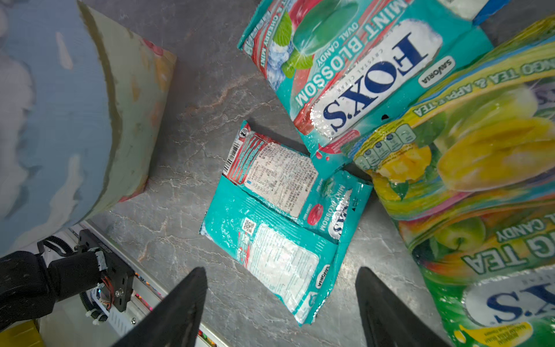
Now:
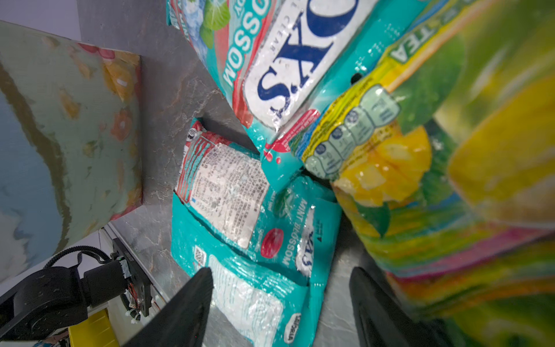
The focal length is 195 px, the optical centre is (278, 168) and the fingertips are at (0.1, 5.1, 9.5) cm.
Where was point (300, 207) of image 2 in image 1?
[339, 190]
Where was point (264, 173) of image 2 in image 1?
[314, 166]
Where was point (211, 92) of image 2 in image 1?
[260, 103]
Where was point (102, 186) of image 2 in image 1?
[132, 166]
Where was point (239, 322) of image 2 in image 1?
[279, 276]
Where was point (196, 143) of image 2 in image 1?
[251, 140]
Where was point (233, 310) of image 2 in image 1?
[275, 267]
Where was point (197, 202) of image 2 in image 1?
[253, 183]
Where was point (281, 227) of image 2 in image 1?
[322, 204]
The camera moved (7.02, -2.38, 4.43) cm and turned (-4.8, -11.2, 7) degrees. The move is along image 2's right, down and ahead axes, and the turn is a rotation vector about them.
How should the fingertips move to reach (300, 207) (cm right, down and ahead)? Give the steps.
In image 1: (339, 190)
Lens distortion: small
Without the rotation = (339, 190) rotated by (4.8, 11.2, -7) degrees = (385, 164)
Shift in x = 385 - 300 = 85 px
Pixels from centre = 385 - 278 = 107 px
Depth = (focal length * move right - pixels from centre * move ahead) / shift = (195 * 7.02 - 107 * 4.43) / 85 = (1368.9 - 474.01) / 85 = 894.89 / 85 = 10.5 cm
Right of the camera = (x - centre x) * depth / focal length = (300 - 278) * 10.5 / 195 = 1.2 cm
Down from the camera = (y - centre y) * depth / focal length = (207 - 168) * 10.5 / 195 = 2.1 cm
From the fingertips = (right, down, depth) - fingertips = (1.2, 2.1, 10.5) - (0.1, 5.1, 9.5) = (1.1, -3.0, 1.0) cm
If I closed now, would that point be between the fingertips? no
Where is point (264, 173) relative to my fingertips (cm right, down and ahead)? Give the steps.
In image 1: (314, 166)
Lens distortion: small
Without the rotation = (314, 166) rotated by (4.8, 11.2, -7) degrees = (354, 142)
Shift in x = 354 - 264 = 90 px
Pixels from centre = 354 - 278 = 76 px
Depth = (focal length * move right - pixels from centre * move ahead) / shift = (195 * 7.02 - 76 * 4.43) / 90 = (1368.9 - 336.68) / 90 = 1032.22 / 90 = 11.5 cm
Right of the camera = (x - centre x) * depth / focal length = (264 - 278) * 11.5 / 195 = -0.8 cm
Down from the camera = (y - centre y) * depth / focal length = (173 - 168) * 11.5 / 195 = 0.3 cm
From the fingertips = (right, down, depth) - fingertips = (-0.8, 0.3, 11.5) - (0.1, 5.1, 9.5) = (-0.9, -4.8, 2.0) cm
If I closed now, would that point be between the fingertips? no
